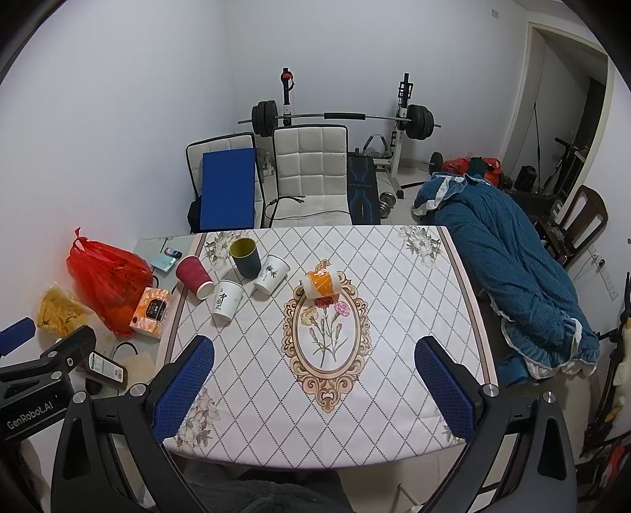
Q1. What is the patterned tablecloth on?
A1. The table

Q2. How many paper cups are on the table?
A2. There are five cups on the table.

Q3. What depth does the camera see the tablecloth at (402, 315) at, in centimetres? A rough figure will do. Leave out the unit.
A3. 59

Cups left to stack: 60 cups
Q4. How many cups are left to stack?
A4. 60 cups

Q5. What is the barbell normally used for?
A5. Weightlifting

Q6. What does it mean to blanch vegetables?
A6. Boil briefly, then chill quickly

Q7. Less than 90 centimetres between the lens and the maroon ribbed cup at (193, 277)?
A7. Yes.

